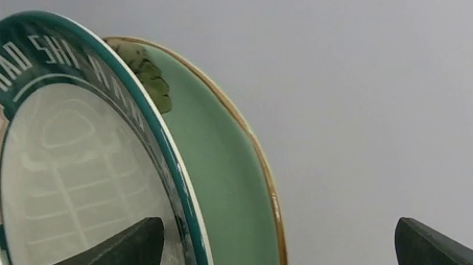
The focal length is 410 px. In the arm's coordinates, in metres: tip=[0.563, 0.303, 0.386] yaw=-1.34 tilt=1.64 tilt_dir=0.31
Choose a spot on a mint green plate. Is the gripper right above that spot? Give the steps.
Mint green plate: pixel (220, 151)
Spot straight below the gripper: (269, 230)
Gap right in the picture: about -0.027 m
Gap up in the picture: about 0.020 m
Picture right, in the arm's axes = (cos(yaw), sin(yaw)) = (cos(-1.34), sin(-1.34)) = (0.229, -0.973)
Picture up, in the arm's axes = (-sin(yaw), cos(yaw)) = (0.973, 0.229)
Move = gap right * picture right + gap up * picture up = -0.027 * (0.229, -0.973) + 0.020 * (0.973, 0.229) = (0.013, 0.031) m
Target = tip + move = (0.563, 0.303) + (0.013, 0.031) = (0.576, 0.334) m
Length of the move = sqrt(0.013^2 + 0.031^2) = 0.034 m
Lined up (within 0.02 m)? 0.034 >= 0.02, so no
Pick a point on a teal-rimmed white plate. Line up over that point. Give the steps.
Teal-rimmed white plate: pixel (65, 144)
Spot straight below the gripper: (269, 230)
Gap right in the picture: about -0.062 m
Gap up in the picture: about 0.052 m
Picture right, in the arm's axes = (cos(yaw), sin(yaw)) = (cos(-1.34), sin(-1.34)) = (0.229, -0.973)
Picture up, in the arm's axes = (-sin(yaw), cos(yaw)) = (0.973, 0.229)
Move = gap right * picture right + gap up * picture up = -0.062 * (0.229, -0.973) + 0.052 * (0.973, 0.229) = (0.036, 0.072) m
Target = tip + move = (0.563, 0.303) + (0.036, 0.072) = (0.599, 0.375) m
Length of the move = sqrt(0.036^2 + 0.072^2) = 0.080 m
Already lined up (within 0.02 m)? 0.080 >= 0.02, so no
